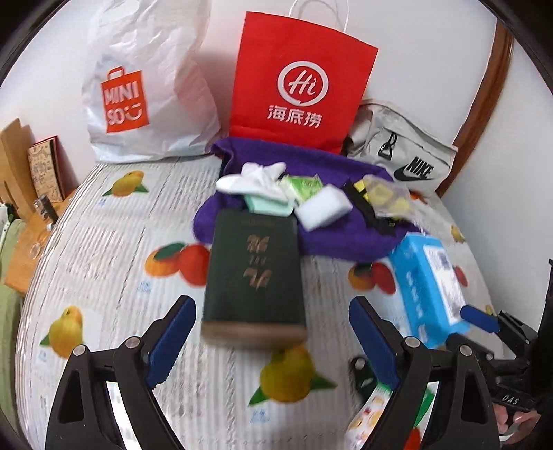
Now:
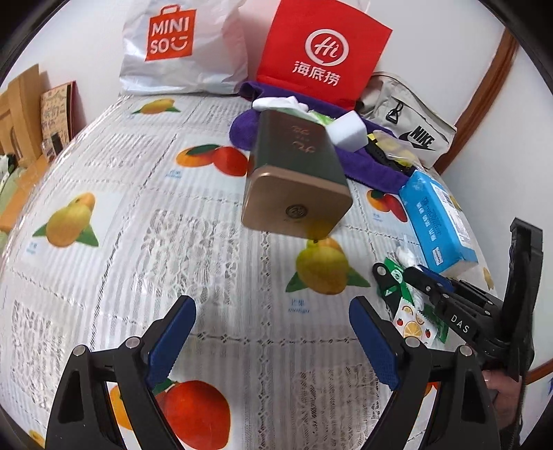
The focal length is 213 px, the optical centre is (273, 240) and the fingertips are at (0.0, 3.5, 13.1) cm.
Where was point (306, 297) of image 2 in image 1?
[268, 407]
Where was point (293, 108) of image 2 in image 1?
[258, 192]
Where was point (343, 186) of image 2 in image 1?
[299, 326]
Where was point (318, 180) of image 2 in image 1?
[270, 327]
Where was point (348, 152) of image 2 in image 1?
[327, 228]
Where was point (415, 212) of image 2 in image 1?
[404, 283]
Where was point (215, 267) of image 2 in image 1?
[187, 387]
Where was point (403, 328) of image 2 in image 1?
[370, 417]
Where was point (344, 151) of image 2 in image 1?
[322, 229]
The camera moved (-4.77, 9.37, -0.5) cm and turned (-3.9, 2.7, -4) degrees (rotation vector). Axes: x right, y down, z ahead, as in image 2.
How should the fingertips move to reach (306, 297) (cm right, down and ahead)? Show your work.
Match in image 1: (268, 407)
Lens distortion: too large to triangulate
Depth by eye ≈ 16.1 cm
Right of the camera ≈ 2.6 cm
Down from the camera ≈ 4.5 cm
Offset = (right, down, depth) − fingertips = (2.6, 4.5, 16.1) − (0.0, 3.5, 13.1) = (2.6, 1.0, 3.0) cm
Between the fingers? no
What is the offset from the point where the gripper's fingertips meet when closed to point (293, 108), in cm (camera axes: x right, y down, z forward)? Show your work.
Match in image 1: (258, 192)
Lens distortion: too large to triangulate
Depth by eye ≈ 23.0 cm
Right of the camera ≈ 2.5 cm
Down from the camera ≈ -16.6 cm
Offset = (right, down, depth) − fingertips = (2.5, -16.6, 23.0) − (0.0, 3.5, 13.1) = (2.5, -20.1, 9.9) cm
Between the fingers? no
